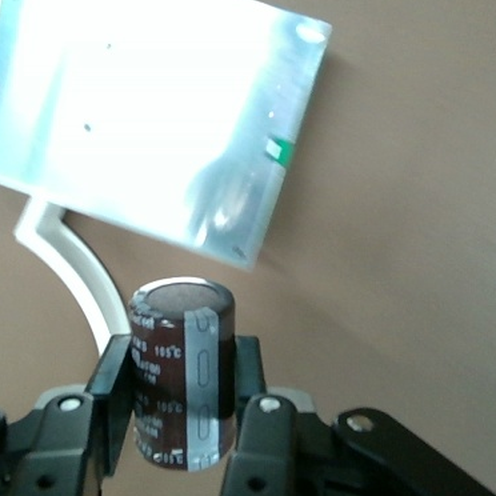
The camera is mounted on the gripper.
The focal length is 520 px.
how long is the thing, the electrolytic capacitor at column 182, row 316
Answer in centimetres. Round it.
5
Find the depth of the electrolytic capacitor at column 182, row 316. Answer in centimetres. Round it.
13
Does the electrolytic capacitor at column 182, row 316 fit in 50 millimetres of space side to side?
Yes
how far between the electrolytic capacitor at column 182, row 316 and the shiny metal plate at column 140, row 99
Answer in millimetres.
97
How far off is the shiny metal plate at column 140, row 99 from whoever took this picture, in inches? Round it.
8
